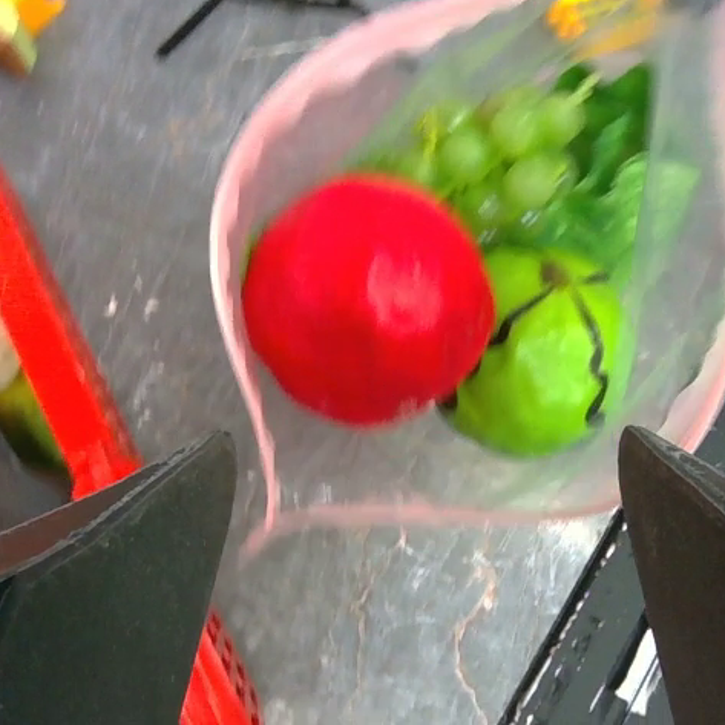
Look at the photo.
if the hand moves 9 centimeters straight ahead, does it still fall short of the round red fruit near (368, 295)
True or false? False
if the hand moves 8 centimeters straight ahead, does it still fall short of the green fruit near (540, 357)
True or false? False
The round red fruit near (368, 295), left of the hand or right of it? Left
